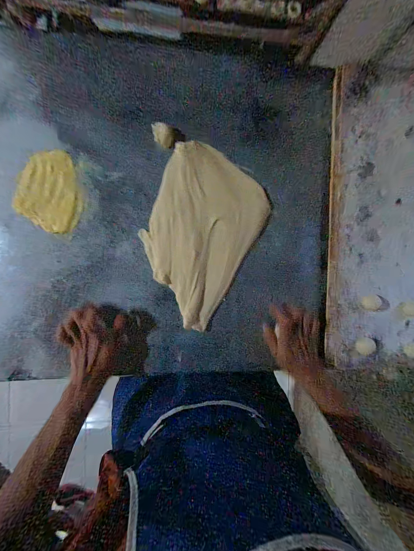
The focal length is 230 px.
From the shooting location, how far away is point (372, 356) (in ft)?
1.519

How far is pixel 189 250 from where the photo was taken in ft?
1.387

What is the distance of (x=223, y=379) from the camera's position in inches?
16.53

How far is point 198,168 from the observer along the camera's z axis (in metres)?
0.434

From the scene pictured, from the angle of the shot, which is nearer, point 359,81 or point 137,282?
point 137,282

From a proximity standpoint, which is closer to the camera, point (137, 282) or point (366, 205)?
point (137, 282)

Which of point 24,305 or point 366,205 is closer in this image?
point 24,305

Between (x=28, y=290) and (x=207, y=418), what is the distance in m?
0.386

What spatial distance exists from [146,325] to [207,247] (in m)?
0.184

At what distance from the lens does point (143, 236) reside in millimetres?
429

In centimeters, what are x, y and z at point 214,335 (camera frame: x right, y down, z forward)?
(1.4, 11.5, 43.7)

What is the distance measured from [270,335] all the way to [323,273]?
0.555 ft

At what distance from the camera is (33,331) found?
0.402 meters

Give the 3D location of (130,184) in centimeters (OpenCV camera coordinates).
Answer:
(-14.3, -17.0, 42.5)

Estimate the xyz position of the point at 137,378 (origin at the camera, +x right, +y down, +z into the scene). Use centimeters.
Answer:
(-12.2, 18.0, 39.8)

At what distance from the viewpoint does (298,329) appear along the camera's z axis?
440 millimetres

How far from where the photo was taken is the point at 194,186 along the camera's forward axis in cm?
42.9

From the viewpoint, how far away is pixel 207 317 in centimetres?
43.7

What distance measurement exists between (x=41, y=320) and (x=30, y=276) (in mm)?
79

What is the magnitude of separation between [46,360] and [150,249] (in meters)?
0.274

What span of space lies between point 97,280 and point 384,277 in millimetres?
566
